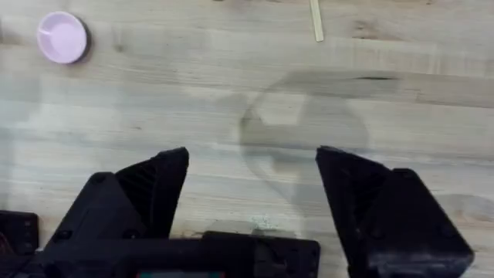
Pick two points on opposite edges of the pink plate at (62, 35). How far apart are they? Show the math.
True size ≈ 8.0 cm
Edge pixels: (37, 37), (86, 37)
Apparent size = 86 − 37 = 49 px
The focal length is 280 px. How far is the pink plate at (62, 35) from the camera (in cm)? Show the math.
Depth = focal length × true size / apparent size = 280 × 8.0 / 49 = 45.7 cm
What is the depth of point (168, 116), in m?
0.47
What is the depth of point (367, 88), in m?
0.44
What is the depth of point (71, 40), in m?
0.45
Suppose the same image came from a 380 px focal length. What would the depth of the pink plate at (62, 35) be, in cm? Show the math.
Depth = focal length × true size / apparent size = 380 × 8.0 / 49 = 62.0 cm
